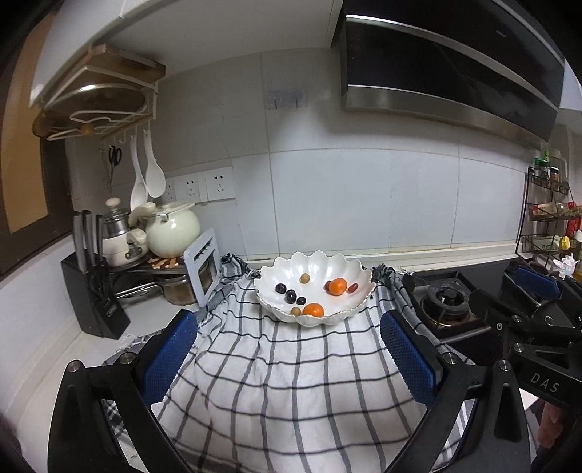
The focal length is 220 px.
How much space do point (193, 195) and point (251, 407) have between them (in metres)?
0.569

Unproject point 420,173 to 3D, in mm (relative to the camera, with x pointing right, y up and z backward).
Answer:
(390, 218, -549)

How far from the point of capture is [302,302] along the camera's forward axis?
521 millimetres

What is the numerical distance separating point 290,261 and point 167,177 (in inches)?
18.17

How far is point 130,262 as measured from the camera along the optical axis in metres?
0.512

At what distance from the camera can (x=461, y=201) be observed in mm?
568

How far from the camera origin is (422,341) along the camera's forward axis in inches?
3.11

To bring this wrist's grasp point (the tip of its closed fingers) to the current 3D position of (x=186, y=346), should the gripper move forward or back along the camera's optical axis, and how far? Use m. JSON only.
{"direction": "back", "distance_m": 0.033}

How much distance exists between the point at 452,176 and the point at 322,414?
2.364ft

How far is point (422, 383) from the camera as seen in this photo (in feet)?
0.206

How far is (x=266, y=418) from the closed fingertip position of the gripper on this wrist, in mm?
267

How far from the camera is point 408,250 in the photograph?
0.650 meters

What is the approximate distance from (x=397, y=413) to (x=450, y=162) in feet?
2.224

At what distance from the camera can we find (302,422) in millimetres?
258

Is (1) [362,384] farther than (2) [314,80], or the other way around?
(2) [314,80]

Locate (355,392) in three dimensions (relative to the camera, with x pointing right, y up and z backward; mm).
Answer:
(111, -238, -297)

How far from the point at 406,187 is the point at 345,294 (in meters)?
0.359

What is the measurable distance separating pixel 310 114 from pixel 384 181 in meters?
0.277

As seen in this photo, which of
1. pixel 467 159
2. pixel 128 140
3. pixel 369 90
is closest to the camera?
pixel 369 90

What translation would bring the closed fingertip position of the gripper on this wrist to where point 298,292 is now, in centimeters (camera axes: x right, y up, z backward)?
(2.6, -8.4, -44.4)

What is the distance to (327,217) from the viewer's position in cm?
62.7

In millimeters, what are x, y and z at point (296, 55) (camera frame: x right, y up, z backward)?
(23, 518, -441)

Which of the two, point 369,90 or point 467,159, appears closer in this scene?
point 369,90

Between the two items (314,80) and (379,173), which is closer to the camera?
(314,80)

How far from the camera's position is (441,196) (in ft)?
1.870

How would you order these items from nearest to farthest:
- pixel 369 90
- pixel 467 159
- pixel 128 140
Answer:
pixel 369 90, pixel 128 140, pixel 467 159

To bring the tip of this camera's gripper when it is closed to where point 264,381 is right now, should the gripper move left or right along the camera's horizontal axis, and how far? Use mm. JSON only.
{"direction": "left", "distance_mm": 40}
